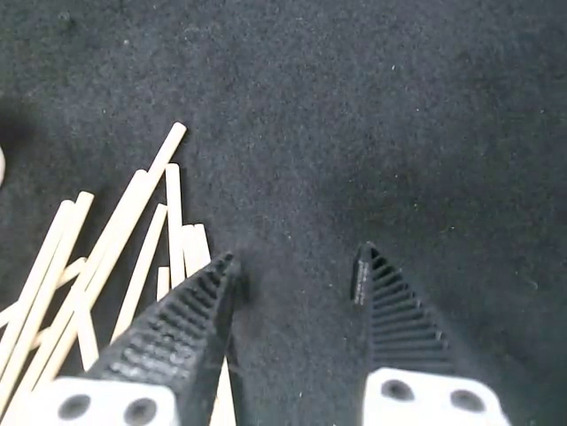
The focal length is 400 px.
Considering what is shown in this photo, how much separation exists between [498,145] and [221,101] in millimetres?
116

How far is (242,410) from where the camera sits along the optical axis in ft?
0.56

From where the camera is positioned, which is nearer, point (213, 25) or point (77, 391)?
point (77, 391)

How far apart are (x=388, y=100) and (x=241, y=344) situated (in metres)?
0.12

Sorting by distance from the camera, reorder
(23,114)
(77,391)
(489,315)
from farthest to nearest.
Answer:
1. (23,114)
2. (489,315)
3. (77,391)

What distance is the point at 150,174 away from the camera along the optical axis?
175 millimetres

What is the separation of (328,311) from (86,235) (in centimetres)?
11.3

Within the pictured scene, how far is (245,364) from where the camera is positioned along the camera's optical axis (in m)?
0.17

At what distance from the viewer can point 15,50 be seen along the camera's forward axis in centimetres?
19.5

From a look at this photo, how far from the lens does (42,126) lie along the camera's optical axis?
7.50 inches

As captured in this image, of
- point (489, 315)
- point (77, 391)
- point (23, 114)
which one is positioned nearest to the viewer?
point (77, 391)

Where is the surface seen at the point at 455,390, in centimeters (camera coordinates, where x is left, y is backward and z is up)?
(-3.4, -7.7, -3.5)

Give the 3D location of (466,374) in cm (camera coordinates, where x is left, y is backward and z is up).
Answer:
(-3.9, -8.4, -3.5)

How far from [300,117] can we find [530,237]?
10.3 centimetres

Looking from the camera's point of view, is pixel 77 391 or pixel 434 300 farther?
pixel 434 300

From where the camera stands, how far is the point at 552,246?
0.510 feet

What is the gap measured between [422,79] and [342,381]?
0.13 metres

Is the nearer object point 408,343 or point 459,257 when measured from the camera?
point 408,343

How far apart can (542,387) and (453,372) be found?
0.328 feet

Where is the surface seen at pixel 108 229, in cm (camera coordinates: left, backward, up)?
(7.4, -17.7, -1.0)

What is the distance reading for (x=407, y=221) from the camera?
16.4 cm

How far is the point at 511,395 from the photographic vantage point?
15.4 centimetres

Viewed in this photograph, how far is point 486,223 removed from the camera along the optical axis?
160mm
